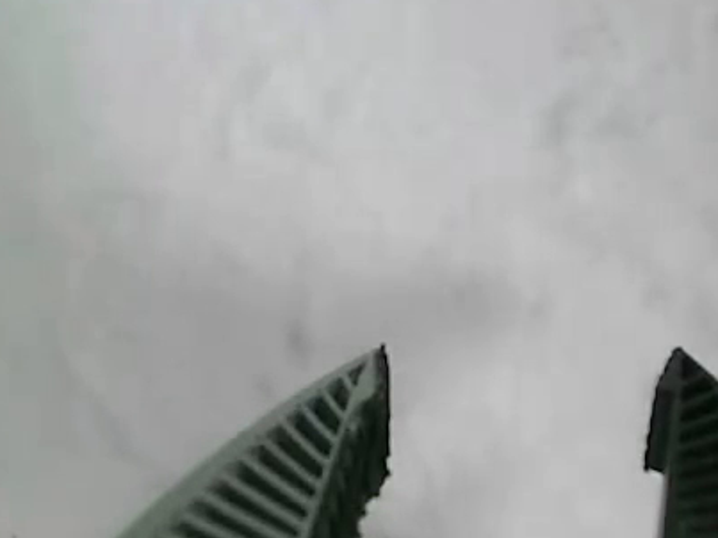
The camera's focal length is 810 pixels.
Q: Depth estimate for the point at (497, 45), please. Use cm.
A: About 15.9 cm.
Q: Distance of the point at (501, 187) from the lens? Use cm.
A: About 15.8 cm.
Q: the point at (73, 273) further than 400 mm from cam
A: No.
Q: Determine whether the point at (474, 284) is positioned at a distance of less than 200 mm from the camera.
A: Yes.
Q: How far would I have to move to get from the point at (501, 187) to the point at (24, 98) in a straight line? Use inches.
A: About 3.8 in.
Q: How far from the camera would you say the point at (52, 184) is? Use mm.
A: About 164 mm.
